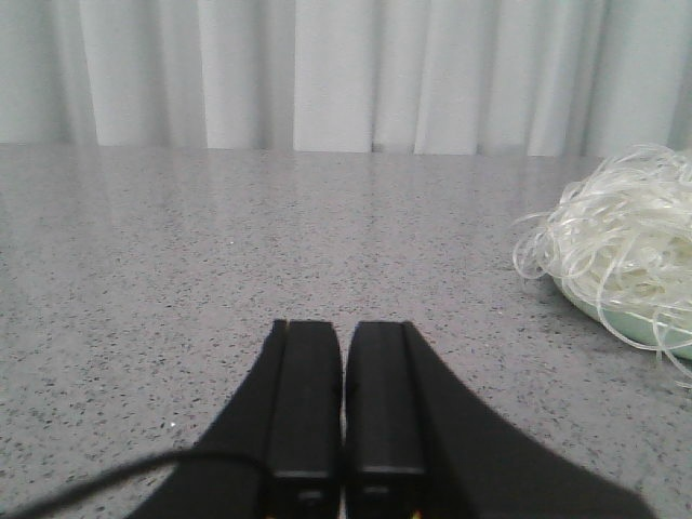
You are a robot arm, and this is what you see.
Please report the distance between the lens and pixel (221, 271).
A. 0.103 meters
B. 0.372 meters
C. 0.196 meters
B.
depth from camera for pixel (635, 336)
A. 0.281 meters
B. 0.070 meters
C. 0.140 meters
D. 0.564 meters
A.
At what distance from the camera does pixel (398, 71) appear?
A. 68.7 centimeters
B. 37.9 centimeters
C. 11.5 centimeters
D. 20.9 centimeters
A.
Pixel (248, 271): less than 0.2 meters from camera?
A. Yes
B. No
B.
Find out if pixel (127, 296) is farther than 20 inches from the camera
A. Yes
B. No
B.
